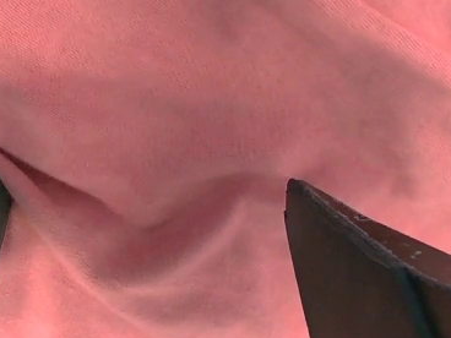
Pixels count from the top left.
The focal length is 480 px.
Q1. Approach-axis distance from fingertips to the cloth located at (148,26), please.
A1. 2.6 centimetres

